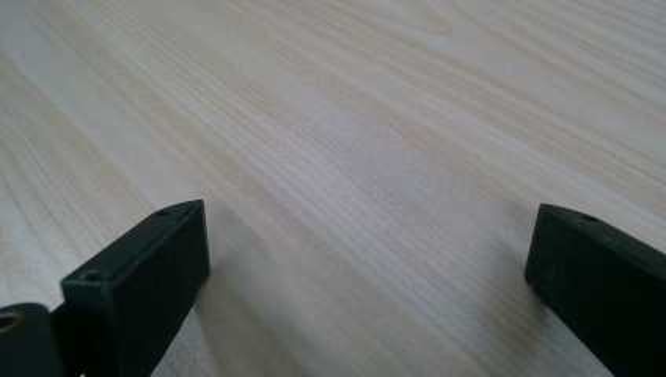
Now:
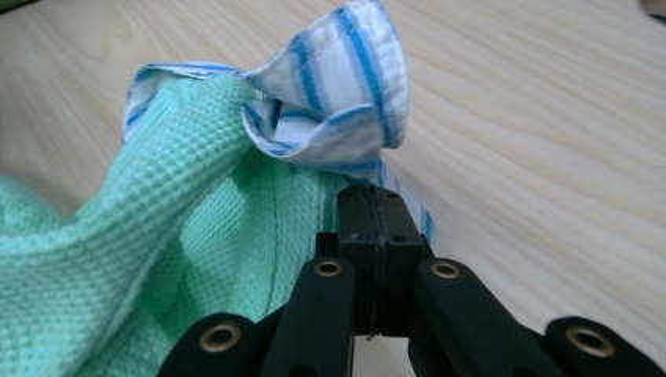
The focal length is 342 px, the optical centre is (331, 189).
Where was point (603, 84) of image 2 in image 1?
out of view
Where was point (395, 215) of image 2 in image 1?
on the gripper
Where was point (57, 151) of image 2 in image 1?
out of view
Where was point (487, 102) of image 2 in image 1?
out of view
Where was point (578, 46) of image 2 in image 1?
out of view
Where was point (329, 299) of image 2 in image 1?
on the gripper
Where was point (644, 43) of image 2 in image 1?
out of view
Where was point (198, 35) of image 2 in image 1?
out of view
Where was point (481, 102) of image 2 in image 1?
out of view
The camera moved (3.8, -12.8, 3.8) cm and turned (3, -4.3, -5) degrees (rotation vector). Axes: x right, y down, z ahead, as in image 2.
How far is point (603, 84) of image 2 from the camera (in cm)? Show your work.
Same point in image 1: out of view, so can't triangulate
Depth by eye ~ 17.5 cm
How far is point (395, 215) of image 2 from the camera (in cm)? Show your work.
Same point in image 1: it moves with the camera, so can't triangulate
Depth by eye ~ 8.6 cm
